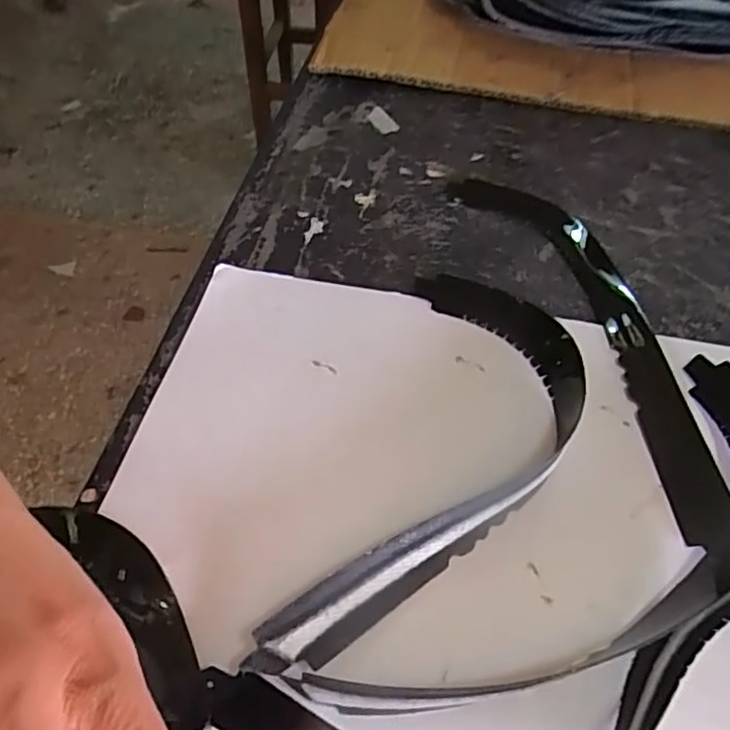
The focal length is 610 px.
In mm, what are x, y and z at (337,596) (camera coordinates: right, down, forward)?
(-8, 64, 170)

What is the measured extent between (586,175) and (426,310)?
0.13 meters

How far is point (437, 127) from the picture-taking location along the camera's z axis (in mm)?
335

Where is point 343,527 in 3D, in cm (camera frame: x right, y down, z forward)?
(-0.7, 5.2, 19.8)

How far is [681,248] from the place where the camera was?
280mm

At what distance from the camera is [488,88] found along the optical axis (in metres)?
0.35

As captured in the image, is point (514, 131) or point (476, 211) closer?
point (476, 211)

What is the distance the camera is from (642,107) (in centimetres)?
34.3

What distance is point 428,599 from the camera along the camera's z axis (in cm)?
18.0

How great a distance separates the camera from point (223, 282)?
26.0 centimetres

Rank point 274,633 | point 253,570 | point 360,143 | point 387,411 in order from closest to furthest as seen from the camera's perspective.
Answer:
1. point 274,633
2. point 253,570
3. point 387,411
4. point 360,143

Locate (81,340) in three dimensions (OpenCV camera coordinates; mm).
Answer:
(-594, -51, 1283)

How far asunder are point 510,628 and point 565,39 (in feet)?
1.09

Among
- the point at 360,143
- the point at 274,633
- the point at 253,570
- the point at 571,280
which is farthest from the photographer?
the point at 360,143

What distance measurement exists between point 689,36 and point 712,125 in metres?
0.06

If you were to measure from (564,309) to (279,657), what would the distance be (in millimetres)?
173

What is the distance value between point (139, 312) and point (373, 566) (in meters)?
1.24

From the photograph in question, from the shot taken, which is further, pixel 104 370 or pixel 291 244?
pixel 104 370

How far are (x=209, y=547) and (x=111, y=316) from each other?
48.65 inches

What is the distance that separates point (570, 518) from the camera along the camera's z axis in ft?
0.65

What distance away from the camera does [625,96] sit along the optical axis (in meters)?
0.35

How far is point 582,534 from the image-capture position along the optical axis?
194mm

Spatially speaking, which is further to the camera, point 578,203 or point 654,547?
point 578,203
